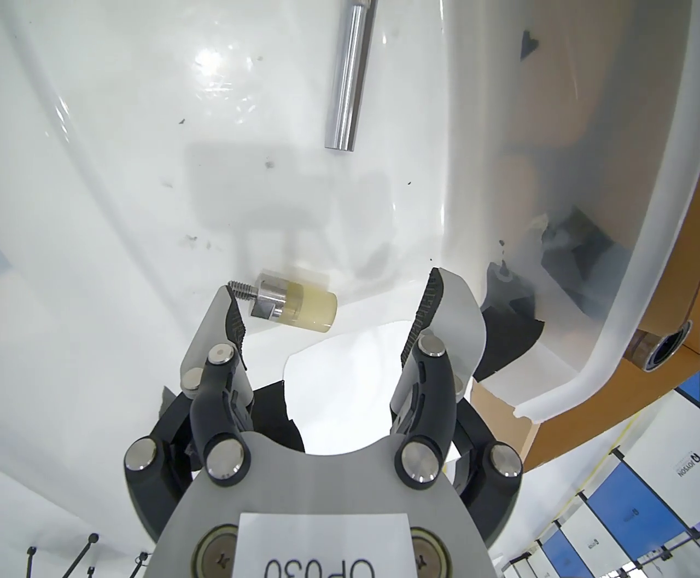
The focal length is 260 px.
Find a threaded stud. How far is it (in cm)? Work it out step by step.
Position in the image: (290, 307)
Endpoints: (277, 321), (286, 279)
Size in pixels = √((286 - 277)² + (321 - 279)²) = 43 px
Real size ≈ 2.4 cm
Depth = focal length × real size / size in pixels = 260 × 2.4 / 43 = 14.5 cm
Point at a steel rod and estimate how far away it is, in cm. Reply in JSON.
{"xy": [347, 82], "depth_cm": 11.0}
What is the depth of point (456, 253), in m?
0.16
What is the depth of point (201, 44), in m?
0.10
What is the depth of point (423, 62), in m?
0.12
